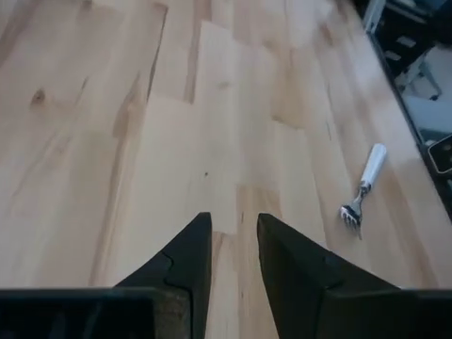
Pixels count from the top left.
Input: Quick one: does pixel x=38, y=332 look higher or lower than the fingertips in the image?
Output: lower
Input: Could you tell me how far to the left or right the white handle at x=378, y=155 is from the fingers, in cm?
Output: 19.1 centimeters right
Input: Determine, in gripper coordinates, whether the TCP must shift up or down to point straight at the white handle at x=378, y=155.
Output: down
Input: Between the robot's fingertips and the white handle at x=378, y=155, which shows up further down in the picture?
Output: the robot's fingertips
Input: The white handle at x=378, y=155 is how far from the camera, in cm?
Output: 35.9 centimeters
